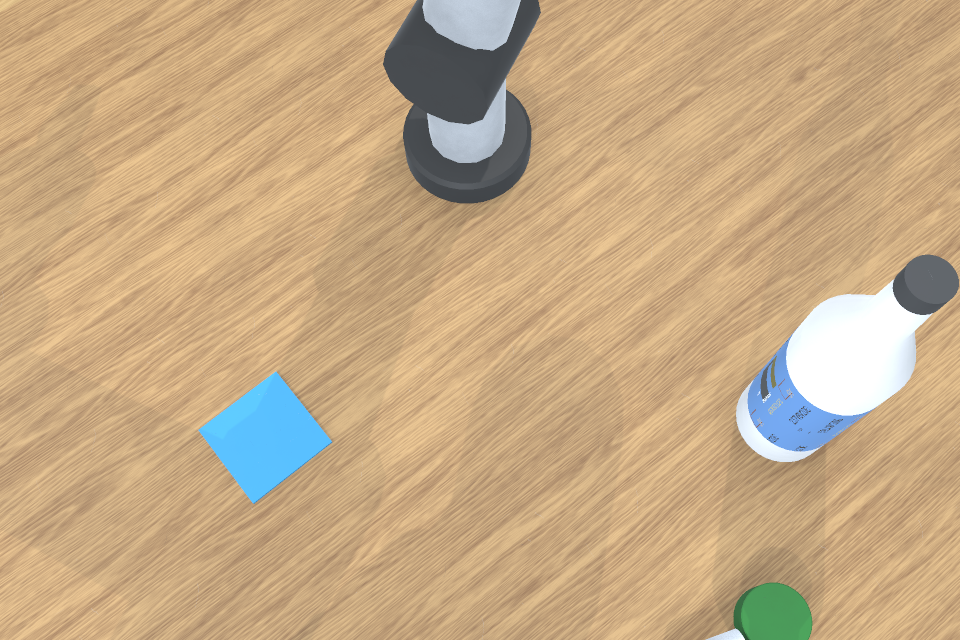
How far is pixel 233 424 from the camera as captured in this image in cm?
82.0

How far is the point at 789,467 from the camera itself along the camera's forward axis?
0.804m

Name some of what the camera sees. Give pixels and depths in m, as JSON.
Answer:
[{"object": "bottle", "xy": [842, 363], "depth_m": 0.617}]

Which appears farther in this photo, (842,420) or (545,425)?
(545,425)

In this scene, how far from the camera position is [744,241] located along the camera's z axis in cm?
87.8

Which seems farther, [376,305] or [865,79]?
[865,79]

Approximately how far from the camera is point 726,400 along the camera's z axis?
0.825 m

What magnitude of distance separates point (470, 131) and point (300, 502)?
343 millimetres

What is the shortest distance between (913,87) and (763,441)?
0.406 m

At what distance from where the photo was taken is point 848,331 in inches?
23.91

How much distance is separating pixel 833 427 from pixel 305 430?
1.385 ft

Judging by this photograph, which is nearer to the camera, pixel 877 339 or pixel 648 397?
pixel 877 339

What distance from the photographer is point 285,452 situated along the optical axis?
31.94 inches

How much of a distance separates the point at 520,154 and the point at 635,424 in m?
0.263

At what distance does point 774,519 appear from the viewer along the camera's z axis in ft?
2.588

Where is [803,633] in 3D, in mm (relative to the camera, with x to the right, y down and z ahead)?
(246, 238, 731)

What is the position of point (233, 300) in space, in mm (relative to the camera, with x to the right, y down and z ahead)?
(-221, -18, 864)

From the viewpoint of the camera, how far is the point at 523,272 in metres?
0.870
